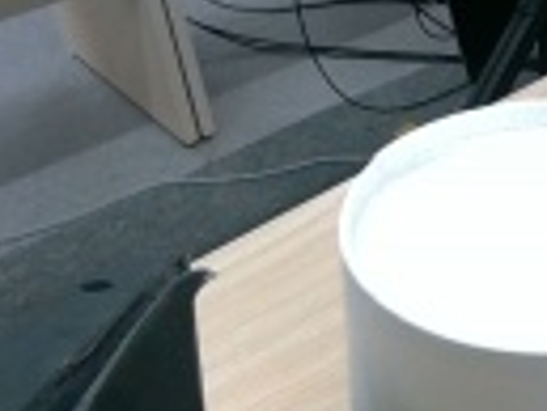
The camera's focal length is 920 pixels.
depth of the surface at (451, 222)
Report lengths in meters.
Roughly 0.104 meters
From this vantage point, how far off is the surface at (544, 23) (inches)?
Roughly 53.6 inches
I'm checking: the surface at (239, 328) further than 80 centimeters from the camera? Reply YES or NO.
NO
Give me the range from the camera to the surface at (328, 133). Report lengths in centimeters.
Roughly 165.0 centimeters
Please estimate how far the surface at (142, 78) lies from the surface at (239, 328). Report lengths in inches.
Roughly 57.0 inches
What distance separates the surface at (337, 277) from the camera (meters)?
Roughly 0.359 meters
